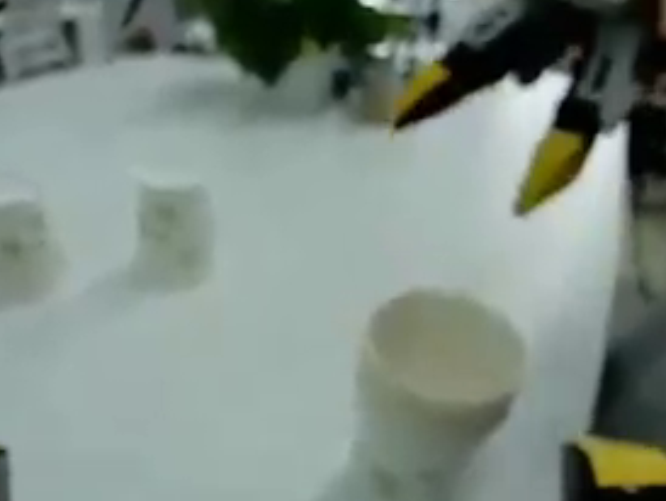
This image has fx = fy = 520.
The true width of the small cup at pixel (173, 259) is 5.8 cm.
